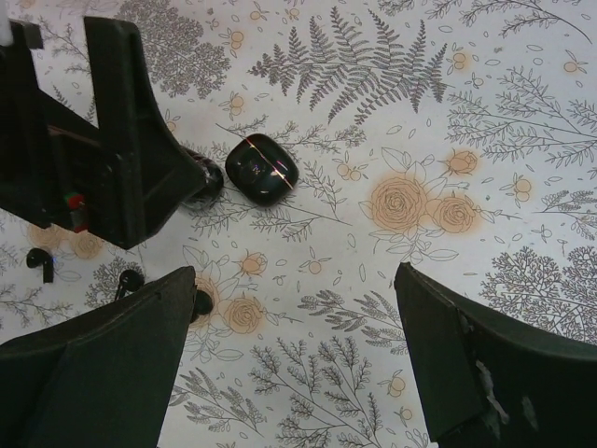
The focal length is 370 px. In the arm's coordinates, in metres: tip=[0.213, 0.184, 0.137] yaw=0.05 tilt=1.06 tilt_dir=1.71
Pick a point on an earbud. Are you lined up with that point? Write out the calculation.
Earbud: at (38, 257)
Going straight down, the gripper lands at: (324, 283)
Gap right in the image: about -0.233 m
Gap up in the image: about 0.020 m
Image right, in the arm's axes = (cos(yaw), sin(yaw)) = (cos(0.05), sin(0.05)) = (0.999, 0.050)
Image up, in the arm's axes = (-sin(yaw), cos(yaw)) = (-0.050, 0.999)
Move = gap right * image right + gap up * image up = -0.233 * (0.999, 0.050) + 0.020 * (-0.050, 0.999) = (-0.234, 0.008) m
Goal = tip + move = (0.213, 0.184) + (-0.234, 0.008) = (-0.021, 0.192) m
Distance to move = sqrt((-0.234)^2 + 0.008^2) = 0.234 m
Lined up (within 0.02 m)? 0.234 >= 0.02, so no
